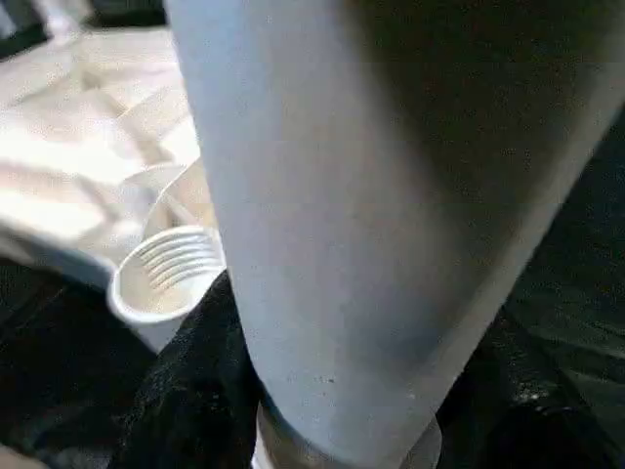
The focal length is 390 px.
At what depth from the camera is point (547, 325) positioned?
0.230 meters

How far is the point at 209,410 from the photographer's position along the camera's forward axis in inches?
2.50

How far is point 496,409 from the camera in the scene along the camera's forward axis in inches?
2.69

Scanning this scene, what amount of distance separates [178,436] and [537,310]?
9.51 inches

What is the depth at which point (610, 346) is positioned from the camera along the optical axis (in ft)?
0.704

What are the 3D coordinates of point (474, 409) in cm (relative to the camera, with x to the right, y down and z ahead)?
(3.1, 3.3, 7.3)

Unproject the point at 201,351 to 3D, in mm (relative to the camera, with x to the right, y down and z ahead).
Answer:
(-21, 21, 71)

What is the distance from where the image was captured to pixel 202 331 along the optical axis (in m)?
0.076

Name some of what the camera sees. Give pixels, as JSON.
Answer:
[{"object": "threaded ring", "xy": [166, 274]}]

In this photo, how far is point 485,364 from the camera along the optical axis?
2.88 inches

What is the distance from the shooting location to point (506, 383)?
0.068 metres

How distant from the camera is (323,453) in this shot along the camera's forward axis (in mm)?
80
